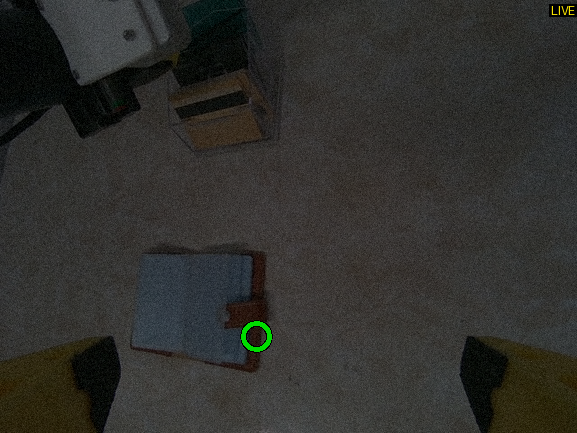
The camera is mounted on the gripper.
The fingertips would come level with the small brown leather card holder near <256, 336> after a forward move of 16.7 cm.
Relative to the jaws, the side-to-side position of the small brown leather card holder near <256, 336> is 2.8 cm left.
